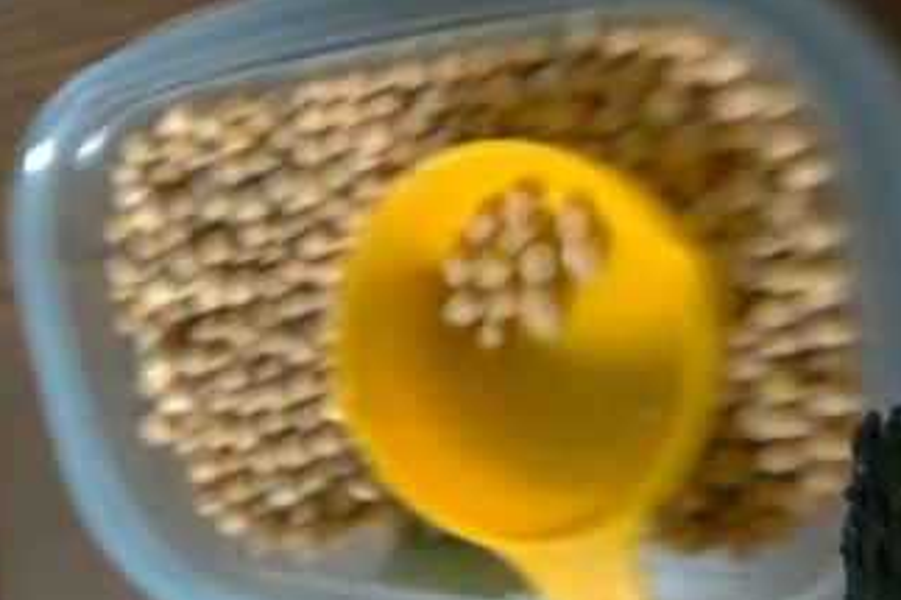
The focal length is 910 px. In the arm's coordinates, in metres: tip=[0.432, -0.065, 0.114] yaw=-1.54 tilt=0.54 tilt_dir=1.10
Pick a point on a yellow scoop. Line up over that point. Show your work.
Yellow scoop: at (534, 439)
Where the gripper would land: (562, 351)
Gap right in the picture ≈ -0.002 m
Gap up in the picture ≈ -0.015 m
Picture right, in the arm's axes = (cos(yaw), sin(yaw)) = (cos(-1.54), sin(-1.54)) = (0.031, -1.000)
Picture up, in the arm's axes = (-sin(yaw), cos(yaw)) = (1.000, 0.031)
Move = gap right · picture right + gap up · picture up = -0.002 · (0.031, -1.000) + (-0.015) · (1.000, 0.031) = (-0.015, 0.002) m
Target = tip + move = (0.432, -0.065) + (-0.015, 0.002) = (0.417, -0.063) m
Distance to move = √((-0.015)² + 0.002²) = 0.015 m
Lined up to begin with (within 0.02 m)? 0.015 < 0.02, so yes
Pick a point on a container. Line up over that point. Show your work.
Container: at (391, 6)
Where the gripper would land: (562, 351)
Gap right in the picture ≈ -0.025 m
Gap up in the picture ≈ 0.059 m
Picture right, in the arm's axes = (cos(yaw), sin(yaw)) = (cos(-1.54), sin(-1.54)) = (0.031, -1.000)
Picture up, in the arm's axes = (-sin(yaw), cos(yaw)) = (1.000, 0.031)
Move = gap right · picture right + gap up · picture up = -0.025 · (0.031, -1.000) + 0.059 · (1.000, 0.031) = (0.058, 0.027) m
Target = tip + move = (0.432, -0.065) + (0.058, 0.027) = (0.490, -0.038) m
Distance to move = √(0.058² + 0.027²) = 0.064 m
Lined up to begin with (within 0.02 m)? 0.064 ≥ 0.02, so no
